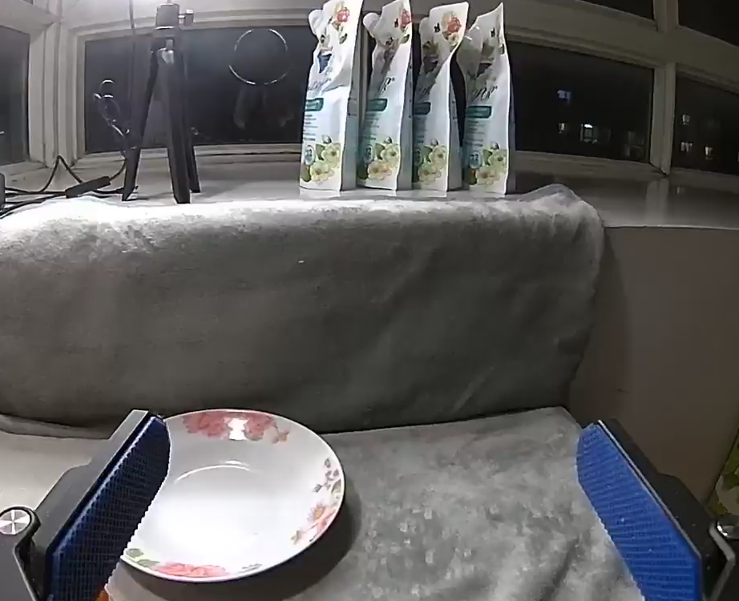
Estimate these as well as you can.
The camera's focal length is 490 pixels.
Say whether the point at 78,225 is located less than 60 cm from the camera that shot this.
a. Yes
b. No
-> a
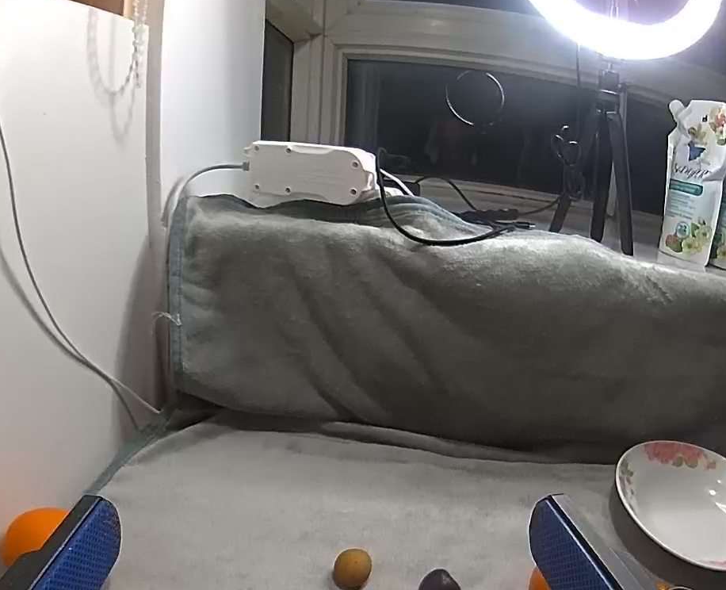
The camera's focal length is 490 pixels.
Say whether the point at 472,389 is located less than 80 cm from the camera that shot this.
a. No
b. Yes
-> b
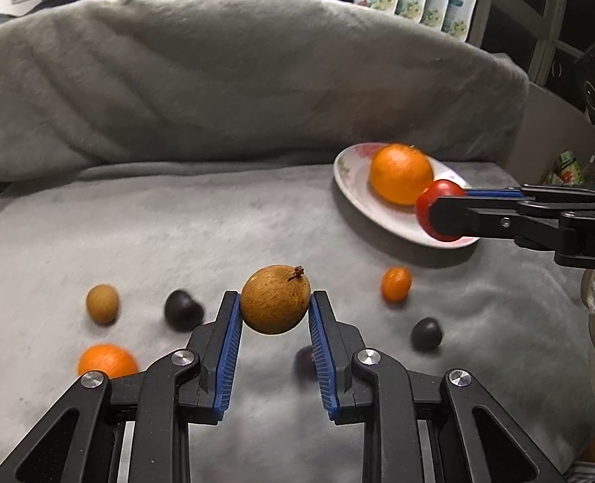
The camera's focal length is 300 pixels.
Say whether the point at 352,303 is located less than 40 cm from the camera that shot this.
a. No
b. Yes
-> b
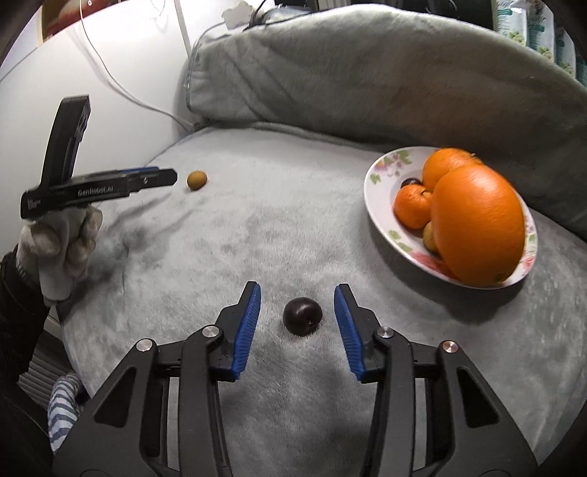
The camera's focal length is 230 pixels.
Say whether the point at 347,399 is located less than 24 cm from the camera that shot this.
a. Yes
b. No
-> a
